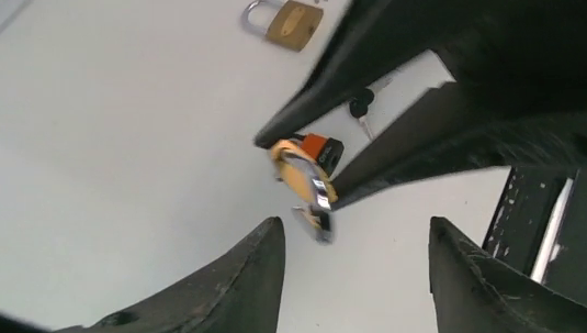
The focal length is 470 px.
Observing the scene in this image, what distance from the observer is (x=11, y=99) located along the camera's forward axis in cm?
66.0

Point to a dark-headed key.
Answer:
(362, 108)

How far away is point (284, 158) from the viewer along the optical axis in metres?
0.176

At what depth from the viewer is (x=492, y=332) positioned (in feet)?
0.227

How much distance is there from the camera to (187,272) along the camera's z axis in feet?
1.658

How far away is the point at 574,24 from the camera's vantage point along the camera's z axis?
0.338 feet

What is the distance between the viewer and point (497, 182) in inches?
18.69

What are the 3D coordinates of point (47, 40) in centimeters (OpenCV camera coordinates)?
(-33.2, -17.3, 69.7)

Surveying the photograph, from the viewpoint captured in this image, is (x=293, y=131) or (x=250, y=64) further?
(x=250, y=64)

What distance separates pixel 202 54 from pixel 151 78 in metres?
0.070

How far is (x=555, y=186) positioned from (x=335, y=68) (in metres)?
0.407

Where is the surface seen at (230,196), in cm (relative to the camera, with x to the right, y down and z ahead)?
(-6.6, 3.3, 53.3)

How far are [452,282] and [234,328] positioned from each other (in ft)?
0.153

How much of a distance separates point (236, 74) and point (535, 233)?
0.397 meters

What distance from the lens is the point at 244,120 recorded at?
0.574 m

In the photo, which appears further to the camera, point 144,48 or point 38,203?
point 144,48

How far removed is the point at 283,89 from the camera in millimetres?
583

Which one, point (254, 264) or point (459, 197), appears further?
point (459, 197)
